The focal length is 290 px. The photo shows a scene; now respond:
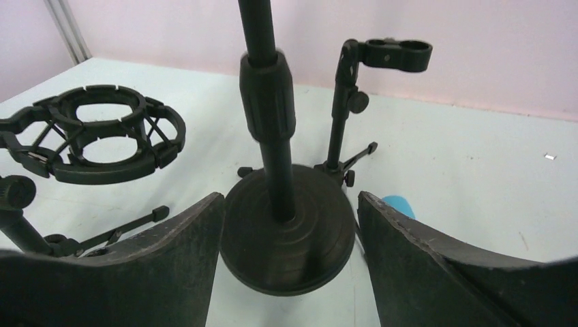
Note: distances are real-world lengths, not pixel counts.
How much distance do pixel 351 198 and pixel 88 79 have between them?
609 millimetres

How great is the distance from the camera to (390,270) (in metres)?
0.10

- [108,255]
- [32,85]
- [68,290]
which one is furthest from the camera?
[32,85]

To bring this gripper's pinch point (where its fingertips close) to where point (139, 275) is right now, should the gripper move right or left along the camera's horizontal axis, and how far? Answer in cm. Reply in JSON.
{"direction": "left", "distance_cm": 3.4}

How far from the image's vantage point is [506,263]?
62 millimetres

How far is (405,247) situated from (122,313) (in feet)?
0.25

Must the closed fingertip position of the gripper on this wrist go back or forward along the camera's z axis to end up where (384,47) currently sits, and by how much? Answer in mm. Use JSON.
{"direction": "forward", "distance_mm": 102}

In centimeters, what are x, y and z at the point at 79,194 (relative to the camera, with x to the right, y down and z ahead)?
(-27.3, 3.8, 37.4)

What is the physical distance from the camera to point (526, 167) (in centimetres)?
43.8

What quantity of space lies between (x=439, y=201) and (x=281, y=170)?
31.6cm

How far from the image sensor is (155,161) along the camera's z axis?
183 millimetres

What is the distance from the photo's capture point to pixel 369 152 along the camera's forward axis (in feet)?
1.47

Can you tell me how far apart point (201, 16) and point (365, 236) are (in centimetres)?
62.1

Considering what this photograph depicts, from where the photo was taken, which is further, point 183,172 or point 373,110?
point 373,110

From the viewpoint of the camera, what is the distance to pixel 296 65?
623mm

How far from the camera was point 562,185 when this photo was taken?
16.09 inches

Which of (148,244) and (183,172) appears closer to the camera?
(148,244)

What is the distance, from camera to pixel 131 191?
0.38 m

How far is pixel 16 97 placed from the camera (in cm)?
55.7

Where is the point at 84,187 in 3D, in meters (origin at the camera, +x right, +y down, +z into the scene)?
(-0.274, 0.029, 0.384)

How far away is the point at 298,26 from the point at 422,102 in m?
0.28

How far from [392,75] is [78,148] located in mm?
558

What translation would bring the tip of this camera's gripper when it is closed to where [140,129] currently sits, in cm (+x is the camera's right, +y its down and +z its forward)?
(-9.8, -4.0, 4.0)

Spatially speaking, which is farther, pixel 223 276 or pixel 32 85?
pixel 32 85

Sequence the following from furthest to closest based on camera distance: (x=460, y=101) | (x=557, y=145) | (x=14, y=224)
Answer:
(x=460, y=101) > (x=557, y=145) > (x=14, y=224)

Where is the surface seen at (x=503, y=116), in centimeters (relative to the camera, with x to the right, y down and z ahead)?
(40.0, -9.2, 54.8)

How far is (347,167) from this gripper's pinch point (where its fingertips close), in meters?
0.26
